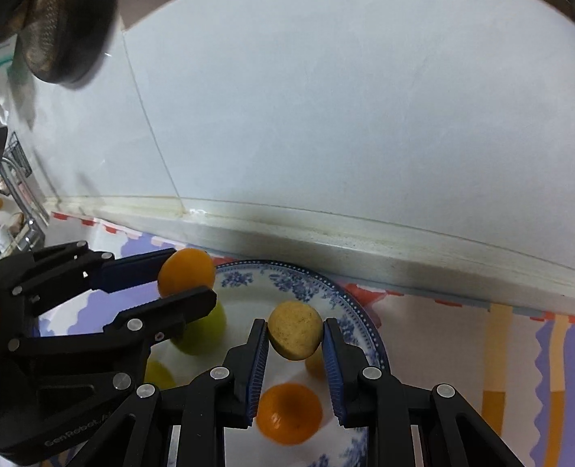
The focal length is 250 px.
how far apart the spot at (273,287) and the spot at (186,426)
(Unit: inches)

6.5 in

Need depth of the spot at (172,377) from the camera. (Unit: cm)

14.2 cm

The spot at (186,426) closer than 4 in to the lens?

yes

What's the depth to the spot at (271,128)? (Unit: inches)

6.2 in

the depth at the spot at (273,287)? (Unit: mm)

211 mm

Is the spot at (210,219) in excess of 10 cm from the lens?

yes

